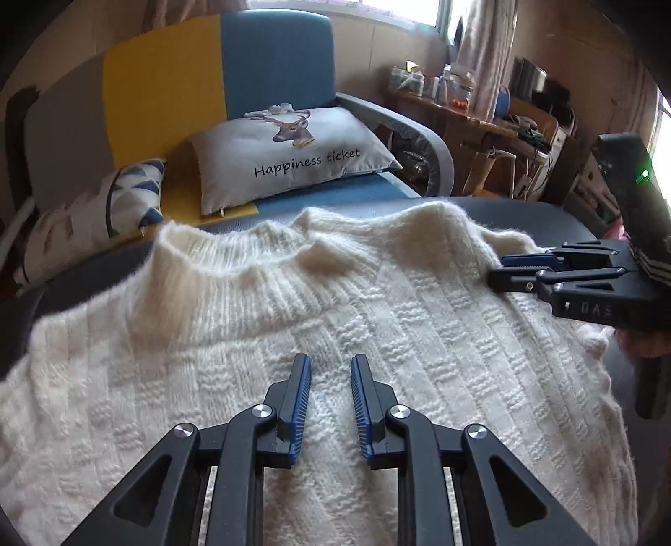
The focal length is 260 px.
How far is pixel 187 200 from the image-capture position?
21.34 inches

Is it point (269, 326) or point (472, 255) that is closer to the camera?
point (269, 326)

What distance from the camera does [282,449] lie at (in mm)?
65

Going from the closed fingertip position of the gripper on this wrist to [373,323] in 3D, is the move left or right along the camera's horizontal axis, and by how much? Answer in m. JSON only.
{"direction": "right", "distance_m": 0.023}

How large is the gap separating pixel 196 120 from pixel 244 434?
81.3 centimetres

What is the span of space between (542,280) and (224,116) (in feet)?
2.698

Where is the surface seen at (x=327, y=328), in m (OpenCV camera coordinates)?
(-0.001, 0.018, 0.132)

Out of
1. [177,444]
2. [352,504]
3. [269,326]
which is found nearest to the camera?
[177,444]

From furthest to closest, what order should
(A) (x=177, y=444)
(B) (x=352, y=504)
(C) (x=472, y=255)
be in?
(C) (x=472, y=255)
(B) (x=352, y=504)
(A) (x=177, y=444)

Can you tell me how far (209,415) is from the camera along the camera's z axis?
0.098 m

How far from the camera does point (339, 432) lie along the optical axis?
10.1cm

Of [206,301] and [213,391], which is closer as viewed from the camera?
[213,391]

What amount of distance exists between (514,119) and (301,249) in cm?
178.0

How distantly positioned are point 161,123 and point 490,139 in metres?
1.382

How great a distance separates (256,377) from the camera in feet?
0.368

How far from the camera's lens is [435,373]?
0.396 feet

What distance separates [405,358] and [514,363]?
0.254 feet

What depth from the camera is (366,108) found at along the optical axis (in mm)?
611

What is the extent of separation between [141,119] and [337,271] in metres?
0.783

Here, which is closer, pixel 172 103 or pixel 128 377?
pixel 128 377

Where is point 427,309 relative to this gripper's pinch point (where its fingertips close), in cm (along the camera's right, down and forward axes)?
(5.7, -2.5, 1.3)

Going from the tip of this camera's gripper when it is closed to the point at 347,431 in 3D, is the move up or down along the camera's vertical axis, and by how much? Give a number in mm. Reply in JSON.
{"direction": "down", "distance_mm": 26}

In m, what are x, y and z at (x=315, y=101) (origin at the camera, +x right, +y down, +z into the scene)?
(-0.048, -0.626, 0.672)

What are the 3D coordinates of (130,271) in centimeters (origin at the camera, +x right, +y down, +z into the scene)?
(-16.5, -1.8, 16.6)

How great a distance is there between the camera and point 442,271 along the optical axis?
161 mm

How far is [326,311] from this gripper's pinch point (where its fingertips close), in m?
0.026

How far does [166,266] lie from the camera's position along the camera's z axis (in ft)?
0.407
